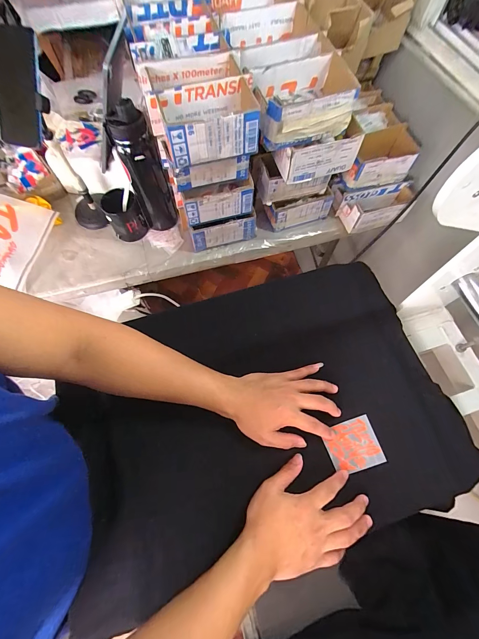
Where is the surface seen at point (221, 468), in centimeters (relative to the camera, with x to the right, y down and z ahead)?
(-2.6, 21.7, 42.1)

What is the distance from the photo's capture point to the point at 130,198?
0.684m

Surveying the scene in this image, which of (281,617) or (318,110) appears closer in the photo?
(281,617)

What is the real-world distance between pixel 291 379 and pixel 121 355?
24.7 cm

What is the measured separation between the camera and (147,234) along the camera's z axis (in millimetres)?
741

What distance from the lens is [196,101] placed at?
496 mm

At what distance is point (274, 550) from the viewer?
333 millimetres

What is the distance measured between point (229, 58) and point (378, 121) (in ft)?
1.336

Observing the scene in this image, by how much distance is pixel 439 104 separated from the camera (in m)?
0.670

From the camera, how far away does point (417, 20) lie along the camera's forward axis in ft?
2.033

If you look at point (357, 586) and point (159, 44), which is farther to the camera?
point (159, 44)

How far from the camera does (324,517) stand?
35.9 centimetres

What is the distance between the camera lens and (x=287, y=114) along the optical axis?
476 mm

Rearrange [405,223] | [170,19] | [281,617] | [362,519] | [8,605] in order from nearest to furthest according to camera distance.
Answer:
[8,605]
[362,519]
[281,617]
[170,19]
[405,223]

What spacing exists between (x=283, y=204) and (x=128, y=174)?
1.179 ft

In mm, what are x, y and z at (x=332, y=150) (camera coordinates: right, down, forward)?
(182, -330, 566)

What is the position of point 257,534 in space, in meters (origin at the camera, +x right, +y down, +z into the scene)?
(0.022, 0.253, 0.340)

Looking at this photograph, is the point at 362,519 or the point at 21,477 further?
the point at 362,519

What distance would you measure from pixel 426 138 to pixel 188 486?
0.931 m

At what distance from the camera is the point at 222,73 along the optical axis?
529 mm

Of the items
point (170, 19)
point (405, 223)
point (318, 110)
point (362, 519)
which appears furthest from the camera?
point (405, 223)

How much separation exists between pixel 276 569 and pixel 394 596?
0.731 ft

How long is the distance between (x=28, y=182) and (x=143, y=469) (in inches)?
30.97
